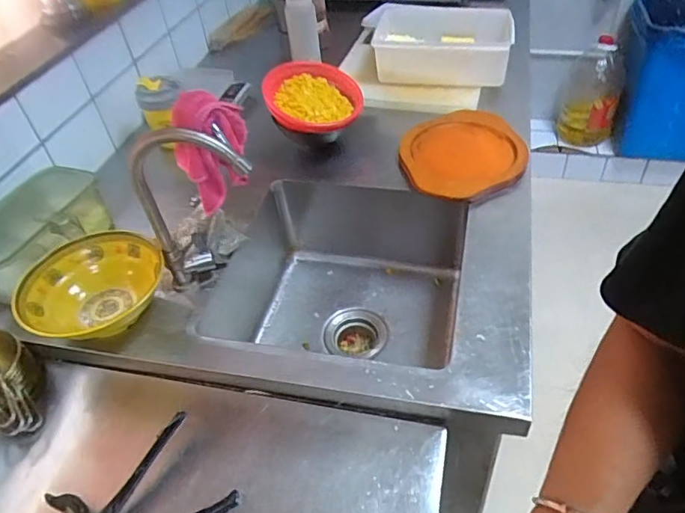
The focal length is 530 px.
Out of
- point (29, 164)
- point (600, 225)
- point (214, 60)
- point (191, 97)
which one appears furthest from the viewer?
point (600, 225)

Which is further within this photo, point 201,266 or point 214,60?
point 214,60

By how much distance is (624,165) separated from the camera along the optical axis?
192.9 cm

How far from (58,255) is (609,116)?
6.256ft

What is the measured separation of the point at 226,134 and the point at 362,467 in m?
0.447

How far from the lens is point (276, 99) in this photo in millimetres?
982

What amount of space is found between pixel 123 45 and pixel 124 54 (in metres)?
0.033

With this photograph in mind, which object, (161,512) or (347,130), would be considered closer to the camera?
(161,512)

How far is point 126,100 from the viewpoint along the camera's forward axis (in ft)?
3.490

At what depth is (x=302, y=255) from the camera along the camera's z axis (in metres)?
1.055

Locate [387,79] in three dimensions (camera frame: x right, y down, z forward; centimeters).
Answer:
(9.8, -38.3, 114.7)

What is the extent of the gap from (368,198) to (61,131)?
22.25 inches

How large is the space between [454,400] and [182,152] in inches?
18.25

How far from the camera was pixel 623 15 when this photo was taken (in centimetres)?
175.2

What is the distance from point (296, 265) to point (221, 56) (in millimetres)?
695

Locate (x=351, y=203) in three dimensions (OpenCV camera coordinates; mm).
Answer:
(17, -96, 960)

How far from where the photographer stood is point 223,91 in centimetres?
119.8

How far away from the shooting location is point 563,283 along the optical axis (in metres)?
1.832

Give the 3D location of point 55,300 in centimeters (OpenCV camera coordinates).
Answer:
(-39.5, 6.1, 76.1)

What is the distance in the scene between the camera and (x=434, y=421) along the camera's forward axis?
64.9cm

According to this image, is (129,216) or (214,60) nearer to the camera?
(129,216)

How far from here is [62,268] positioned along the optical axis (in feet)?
2.542

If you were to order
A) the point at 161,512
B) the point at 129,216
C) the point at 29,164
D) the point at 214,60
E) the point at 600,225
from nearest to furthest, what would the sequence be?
the point at 161,512, the point at 29,164, the point at 129,216, the point at 214,60, the point at 600,225
